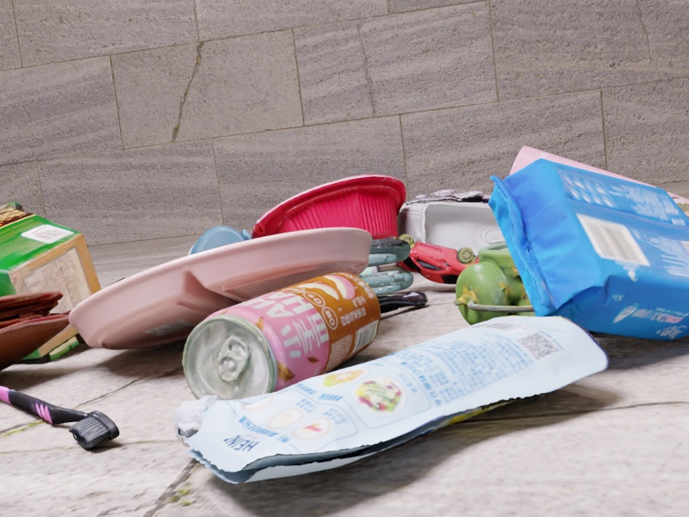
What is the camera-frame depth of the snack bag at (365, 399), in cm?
34.9
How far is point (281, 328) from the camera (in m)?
0.425
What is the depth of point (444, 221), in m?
0.913
